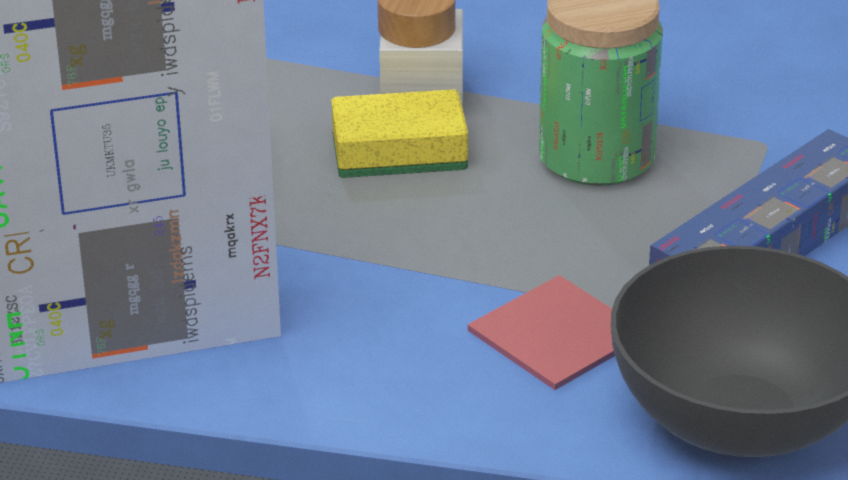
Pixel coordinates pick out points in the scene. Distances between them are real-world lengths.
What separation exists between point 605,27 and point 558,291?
0.562 feet

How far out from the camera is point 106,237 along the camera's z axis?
131.0 centimetres

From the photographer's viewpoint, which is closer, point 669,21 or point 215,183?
point 215,183

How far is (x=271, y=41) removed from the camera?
1670 millimetres

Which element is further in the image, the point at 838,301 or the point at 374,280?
the point at 374,280

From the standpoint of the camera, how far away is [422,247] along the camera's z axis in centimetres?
145.7

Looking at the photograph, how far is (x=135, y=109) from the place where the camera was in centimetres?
126.7

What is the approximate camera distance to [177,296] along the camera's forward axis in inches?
52.98

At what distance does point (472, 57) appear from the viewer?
1650mm

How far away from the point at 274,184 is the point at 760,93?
0.351 metres

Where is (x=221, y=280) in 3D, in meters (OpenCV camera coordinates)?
(-0.118, 0.024, 1.348)

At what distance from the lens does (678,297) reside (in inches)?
53.11

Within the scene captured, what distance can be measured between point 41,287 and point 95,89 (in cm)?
13.2

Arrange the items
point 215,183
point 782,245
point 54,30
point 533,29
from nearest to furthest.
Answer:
point 54,30 → point 215,183 → point 782,245 → point 533,29

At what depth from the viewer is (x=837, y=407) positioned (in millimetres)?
1235

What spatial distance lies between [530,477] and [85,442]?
0.261 m

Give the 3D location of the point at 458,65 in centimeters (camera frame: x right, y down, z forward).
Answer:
(2.3, -11.8, 155.6)
